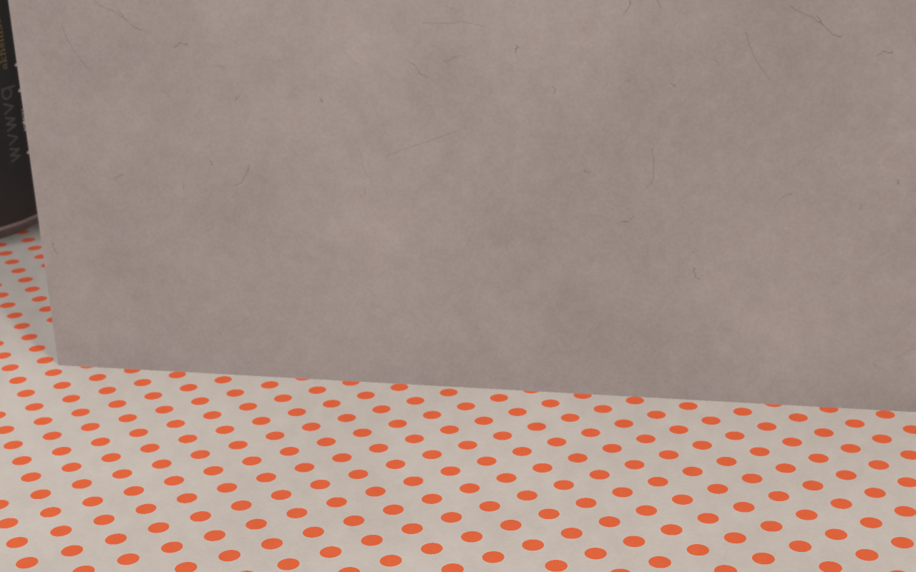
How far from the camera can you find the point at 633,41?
1.034 ft

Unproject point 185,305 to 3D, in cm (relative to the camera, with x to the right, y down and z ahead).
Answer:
(-6.3, 0.5, 35.8)

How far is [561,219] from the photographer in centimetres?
33.2

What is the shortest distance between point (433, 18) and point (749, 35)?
0.214 ft

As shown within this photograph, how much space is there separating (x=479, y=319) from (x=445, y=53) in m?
0.061

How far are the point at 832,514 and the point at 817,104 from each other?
8.3cm

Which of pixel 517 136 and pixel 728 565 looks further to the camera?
pixel 517 136

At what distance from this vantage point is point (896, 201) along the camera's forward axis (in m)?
0.317

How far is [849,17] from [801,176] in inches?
1.35

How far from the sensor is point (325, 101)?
1.092 ft

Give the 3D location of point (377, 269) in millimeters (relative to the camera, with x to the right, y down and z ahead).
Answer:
(-18, -4, 345)

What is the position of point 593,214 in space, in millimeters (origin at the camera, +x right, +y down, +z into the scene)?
(29, -15, 330)

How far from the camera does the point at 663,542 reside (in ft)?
0.937

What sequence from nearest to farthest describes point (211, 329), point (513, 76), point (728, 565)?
1. point (728, 565)
2. point (513, 76)
3. point (211, 329)

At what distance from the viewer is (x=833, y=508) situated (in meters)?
0.295

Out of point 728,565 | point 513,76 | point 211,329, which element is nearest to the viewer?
point 728,565

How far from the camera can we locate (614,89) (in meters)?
0.320

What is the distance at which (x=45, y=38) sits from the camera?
0.340 metres

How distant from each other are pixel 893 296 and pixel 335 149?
124 millimetres

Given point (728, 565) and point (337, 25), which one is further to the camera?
point (337, 25)

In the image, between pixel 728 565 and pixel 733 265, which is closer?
pixel 728 565

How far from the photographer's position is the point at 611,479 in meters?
0.309

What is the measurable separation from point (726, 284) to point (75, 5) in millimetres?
154
